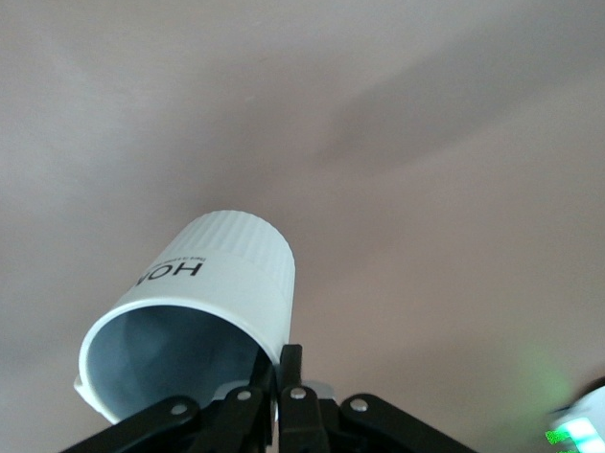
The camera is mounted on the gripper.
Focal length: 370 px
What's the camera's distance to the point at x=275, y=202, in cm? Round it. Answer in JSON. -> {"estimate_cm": 39}
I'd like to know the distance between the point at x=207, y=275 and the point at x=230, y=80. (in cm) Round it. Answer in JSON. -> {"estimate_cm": 24}
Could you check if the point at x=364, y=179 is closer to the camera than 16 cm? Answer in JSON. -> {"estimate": false}
